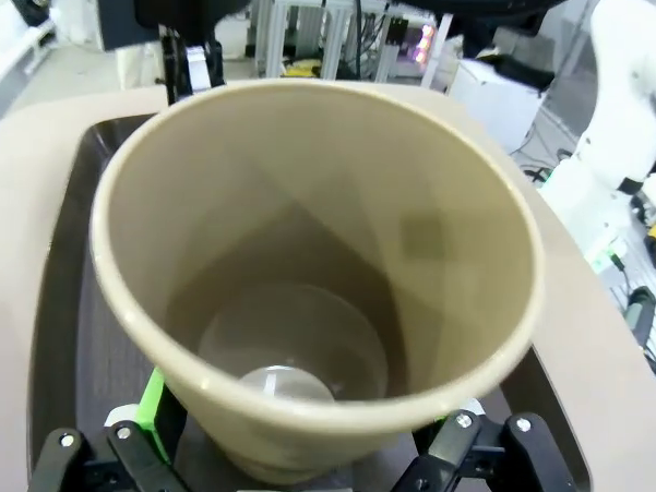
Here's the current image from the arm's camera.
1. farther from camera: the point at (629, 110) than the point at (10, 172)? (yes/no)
Yes.
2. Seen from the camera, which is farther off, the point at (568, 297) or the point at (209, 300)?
point at (568, 297)
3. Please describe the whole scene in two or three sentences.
A beige, round-rimmed container fills much of the view, with black and green gripper fingers on either side of its lower part. Beneath it is a dark tray resting on a pale table. The background contains metal framing, cables and white equipment, suggesting a workshop or laboratory.
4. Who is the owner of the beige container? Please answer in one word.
Unknown
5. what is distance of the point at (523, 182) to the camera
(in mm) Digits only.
397
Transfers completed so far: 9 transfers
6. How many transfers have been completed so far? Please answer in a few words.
9 transfers
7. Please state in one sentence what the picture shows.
The picture shows a large beige cup-shaped container held by a robotic gripper above a dark tray on a light-coloured table.
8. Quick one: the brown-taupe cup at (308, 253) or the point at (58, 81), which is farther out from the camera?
point at (58, 81)
